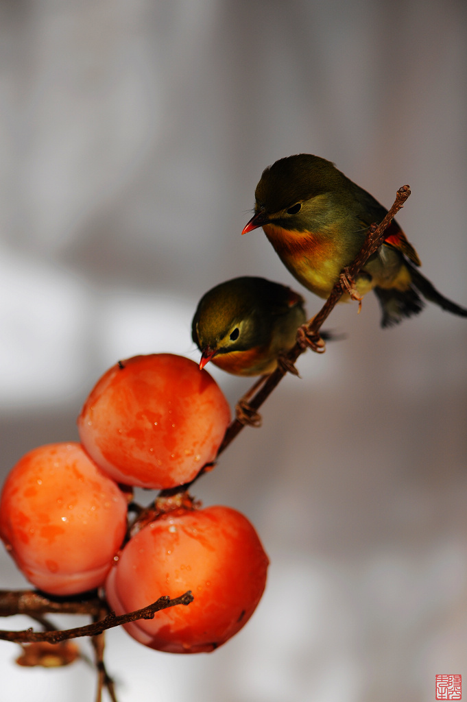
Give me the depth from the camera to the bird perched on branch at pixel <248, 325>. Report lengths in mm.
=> ~278 millimeters
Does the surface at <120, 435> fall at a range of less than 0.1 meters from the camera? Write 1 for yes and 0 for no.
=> 0
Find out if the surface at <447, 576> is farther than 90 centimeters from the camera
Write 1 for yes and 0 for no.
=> 0
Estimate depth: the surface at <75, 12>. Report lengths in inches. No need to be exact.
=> ~16 inches
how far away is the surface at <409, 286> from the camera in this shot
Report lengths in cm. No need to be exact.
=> ~30 centimeters
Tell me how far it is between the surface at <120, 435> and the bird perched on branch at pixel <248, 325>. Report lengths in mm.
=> ~56 millimeters
